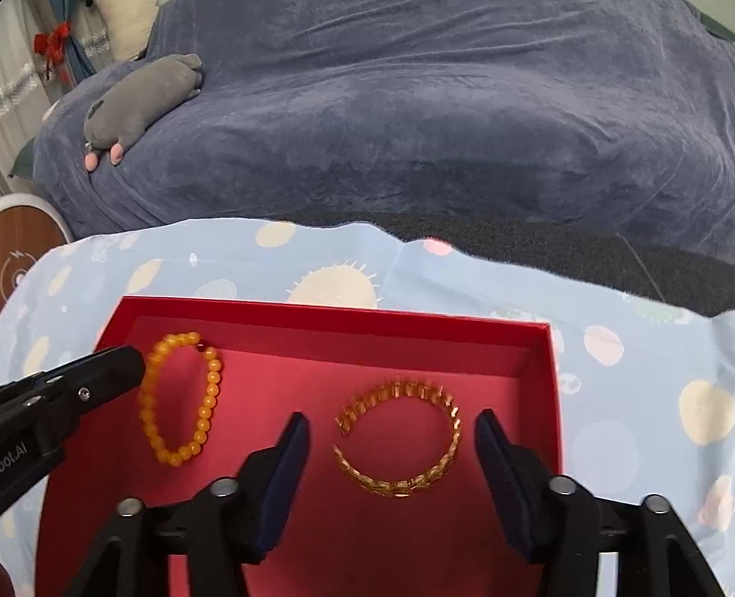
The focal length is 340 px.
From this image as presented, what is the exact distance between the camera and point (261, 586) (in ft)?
0.37

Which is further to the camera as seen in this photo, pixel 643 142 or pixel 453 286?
pixel 643 142

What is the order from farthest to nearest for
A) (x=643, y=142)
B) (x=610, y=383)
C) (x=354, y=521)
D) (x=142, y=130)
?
(x=142, y=130), (x=643, y=142), (x=610, y=383), (x=354, y=521)

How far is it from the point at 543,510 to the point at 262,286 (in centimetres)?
21.6

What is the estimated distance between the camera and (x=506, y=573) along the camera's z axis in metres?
0.10

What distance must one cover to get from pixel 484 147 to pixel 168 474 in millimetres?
645

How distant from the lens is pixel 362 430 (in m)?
0.16

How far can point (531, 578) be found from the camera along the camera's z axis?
0.283 feet

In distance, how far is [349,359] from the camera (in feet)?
0.58

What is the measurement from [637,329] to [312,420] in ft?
0.68

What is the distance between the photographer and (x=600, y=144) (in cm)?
50.7

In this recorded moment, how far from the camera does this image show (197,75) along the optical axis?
0.87 meters

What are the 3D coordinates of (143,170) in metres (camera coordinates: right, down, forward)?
(-0.568, -0.336, 0.695)

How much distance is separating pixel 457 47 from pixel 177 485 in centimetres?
99.3

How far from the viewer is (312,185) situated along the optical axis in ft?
2.19

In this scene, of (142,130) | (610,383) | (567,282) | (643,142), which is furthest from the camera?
(142,130)

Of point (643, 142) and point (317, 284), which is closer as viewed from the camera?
point (317, 284)

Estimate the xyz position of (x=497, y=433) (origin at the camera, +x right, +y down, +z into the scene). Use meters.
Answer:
(0.038, 0.039, 0.090)

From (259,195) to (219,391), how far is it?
1.986ft

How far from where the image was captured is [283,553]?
0.407ft

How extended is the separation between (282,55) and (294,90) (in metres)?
0.29

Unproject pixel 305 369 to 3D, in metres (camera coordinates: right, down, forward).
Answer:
(-0.034, 0.038, 0.184)

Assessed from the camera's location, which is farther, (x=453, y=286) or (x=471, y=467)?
(x=453, y=286)
